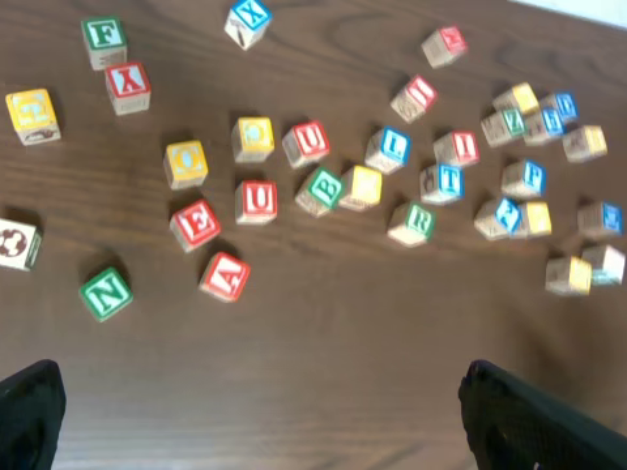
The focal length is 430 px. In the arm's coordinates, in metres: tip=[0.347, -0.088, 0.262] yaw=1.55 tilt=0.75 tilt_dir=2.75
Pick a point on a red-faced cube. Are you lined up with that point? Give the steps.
Red-faced cube: pixel (257, 208)
Where the gripper would land, going straight down: (150, 348)
Gap right in the image ≈ 0.080 m
Gap up in the image ≈ 0.118 m
Image right, in the arm's axes = (cos(yaw), sin(yaw)) = (cos(1.55), sin(1.55)) = (0.021, 1.000)
Image up, in the arm's axes = (-sin(yaw), cos(yaw)) = (-1.000, 0.021)
Move = gap right × image right + gap up × image up = 0.080 × (0.021, 1.000) + 0.118 × (-1.000, 0.021) = (-0.116, 0.082) m
Target = tip + move = (0.347, -0.088) + (-0.116, 0.082) = (0.231, -0.006) m
Length of the move = √((-0.116)² + 0.082²) = 0.142 m
Lined up (within 0.02 m)? 0.142 ≥ 0.02, so no
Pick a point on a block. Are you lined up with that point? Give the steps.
Block: pixel (28, 105)
Where the gripper would land, going straight down: (150, 348)
Gap right in the image ≈ -0.107 m
Gap up in the image ≈ 0.182 m
Image right, in the arm's axes = (cos(yaw), sin(yaw)) = (cos(1.55), sin(1.55)) = (0.021, 1.000)
Image up, in the arm's axes = (-sin(yaw), cos(yaw)) = (-1.000, 0.021)
Move = gap right × image right + gap up × image up = -0.107 × (0.021, 1.000) + 0.182 × (-1.000, 0.021) = (-0.184, -0.103) m
Target = tip + move = (0.347, -0.088) + (-0.184, -0.103) = (0.163, -0.191) m
Length of the move = √((-0.184)² + (-0.103)²) = 0.211 m
Lined up (within 0.02 m)? 0.211 ≥ 0.02, so no
